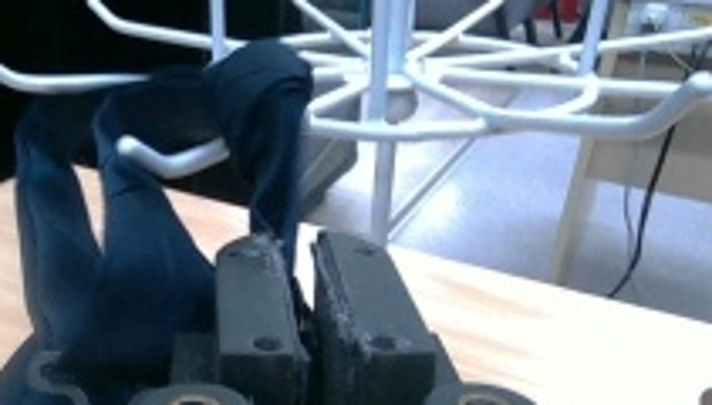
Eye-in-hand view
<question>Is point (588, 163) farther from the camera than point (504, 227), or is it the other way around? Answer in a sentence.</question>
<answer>Checking point (588, 163) against point (504, 227), the farther from the camera turns out to be point (504, 227).</answer>
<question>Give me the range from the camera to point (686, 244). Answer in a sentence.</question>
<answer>The estimated depth of point (686, 244) from the camera is 2.05 meters.</answer>
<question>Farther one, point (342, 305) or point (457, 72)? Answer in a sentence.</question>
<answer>Seen from the camera, of point (342, 305) and point (457, 72) the further one is point (457, 72).</answer>
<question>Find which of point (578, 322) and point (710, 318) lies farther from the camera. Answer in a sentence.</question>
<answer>Of the two, point (578, 322) and point (710, 318), the farther is point (710, 318).</answer>
